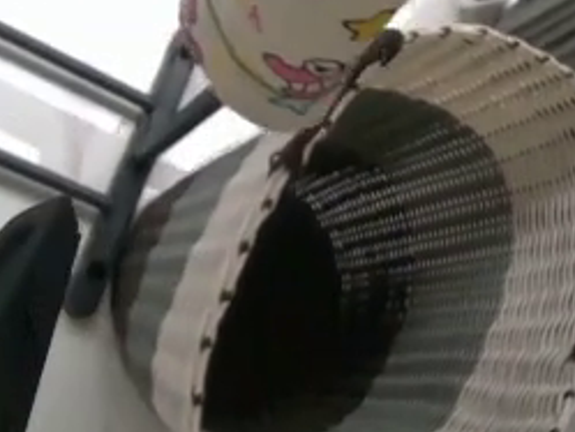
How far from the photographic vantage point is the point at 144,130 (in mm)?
942

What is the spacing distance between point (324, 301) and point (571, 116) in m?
0.400

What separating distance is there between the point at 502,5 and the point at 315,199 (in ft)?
1.781

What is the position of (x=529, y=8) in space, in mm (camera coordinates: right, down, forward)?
(391, -333, 1206)

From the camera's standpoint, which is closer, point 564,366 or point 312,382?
point 564,366

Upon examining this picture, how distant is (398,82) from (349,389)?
14.91 inches

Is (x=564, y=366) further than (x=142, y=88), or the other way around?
(x=142, y=88)

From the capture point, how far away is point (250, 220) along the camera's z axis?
0.512 meters

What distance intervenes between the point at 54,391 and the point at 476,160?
21.99 inches

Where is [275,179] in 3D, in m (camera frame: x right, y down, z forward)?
(-0.007, -0.025, 0.523)

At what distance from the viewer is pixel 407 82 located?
743 mm

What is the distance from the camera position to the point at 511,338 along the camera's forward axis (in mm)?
757

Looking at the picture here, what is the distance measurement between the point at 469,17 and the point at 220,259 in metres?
0.861

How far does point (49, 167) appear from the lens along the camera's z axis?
0.903 metres

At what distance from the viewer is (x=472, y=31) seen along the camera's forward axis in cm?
65.5

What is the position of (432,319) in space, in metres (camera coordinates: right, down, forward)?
(0.172, 0.122, 0.876)

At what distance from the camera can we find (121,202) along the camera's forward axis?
0.912 m

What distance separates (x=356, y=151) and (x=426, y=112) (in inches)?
4.21

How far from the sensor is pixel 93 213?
36.39 inches

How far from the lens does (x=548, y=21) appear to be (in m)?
1.195
